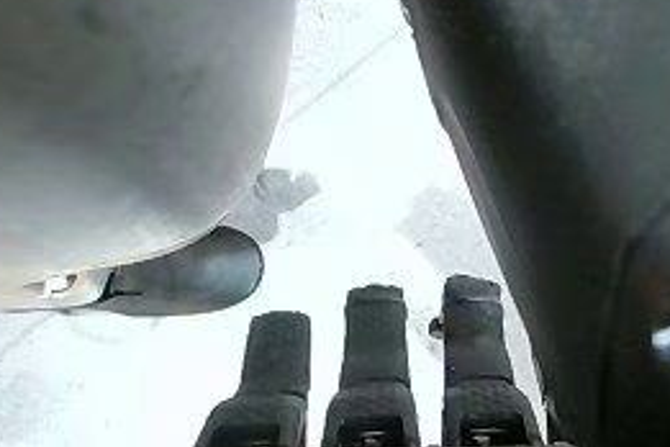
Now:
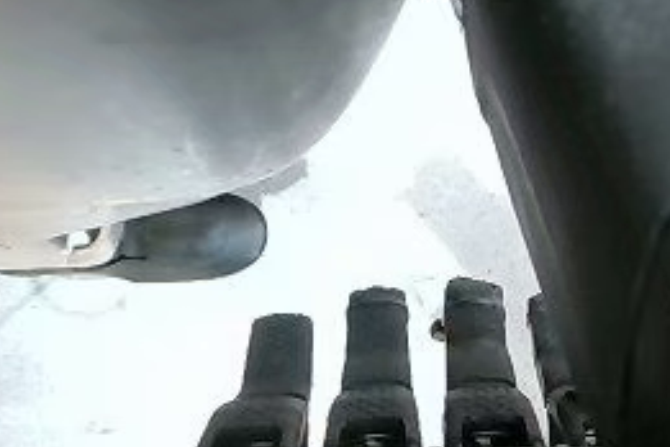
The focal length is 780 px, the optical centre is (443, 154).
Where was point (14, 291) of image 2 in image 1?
[11, 327]
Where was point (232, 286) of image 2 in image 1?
[230, 319]
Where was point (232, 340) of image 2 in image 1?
[231, 373]
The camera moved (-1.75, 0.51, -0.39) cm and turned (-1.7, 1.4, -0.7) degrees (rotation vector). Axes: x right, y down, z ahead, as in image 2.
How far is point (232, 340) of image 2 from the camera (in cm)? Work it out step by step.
Same point in image 1: (231, 373)
Lens distortion: small
With the camera's turn undone = (231, 373) rotated by (1.7, -1.4, 0.7) degrees = (210, 347)
Parallax in x = 210 - 232 = -22 px
Pixels from centre = 210 - 443 = -233 px
Depth = (focal length * move right - pixels from centre * move ahead) / parallax = (780 * (-1.75) - (-233) * (-0.39)) / (-22) = (-1365 - 90.87) / (-22) = -1455.87 / (-22) = 66.2 cm
